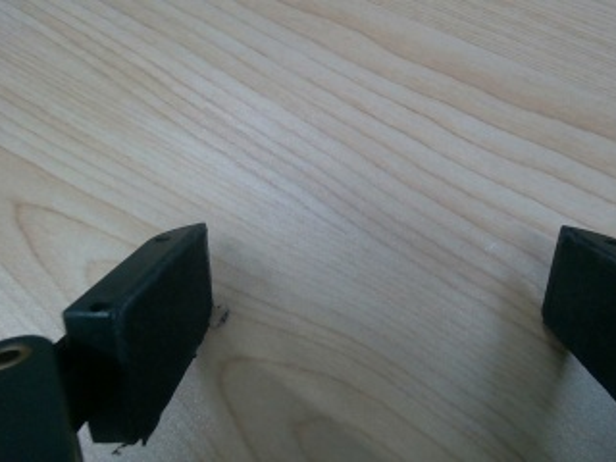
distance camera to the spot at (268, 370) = 0.098 metres
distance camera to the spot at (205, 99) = 0.139 metres
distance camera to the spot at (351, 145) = 0.126 metres
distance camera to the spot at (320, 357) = 0.098 metres
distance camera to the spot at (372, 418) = 0.091 metres
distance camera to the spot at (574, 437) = 0.086 metres
